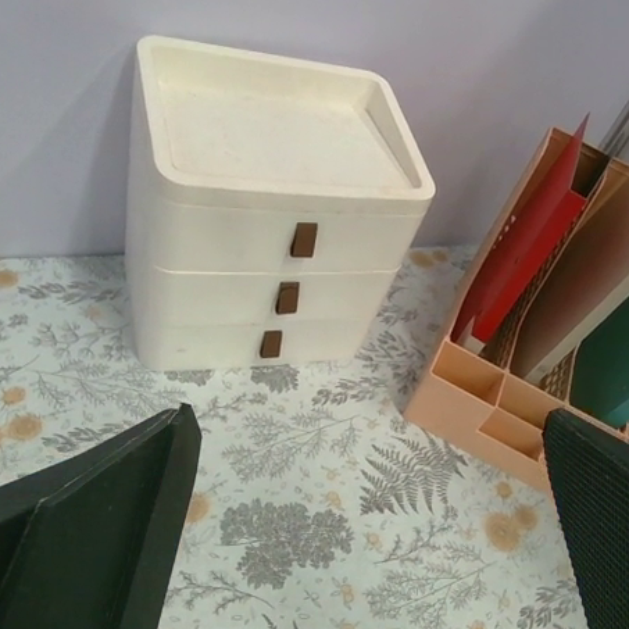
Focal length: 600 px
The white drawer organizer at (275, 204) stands 271 mm high.
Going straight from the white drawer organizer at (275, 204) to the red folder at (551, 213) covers 270 mm.
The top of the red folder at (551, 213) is 297 mm above the work surface.
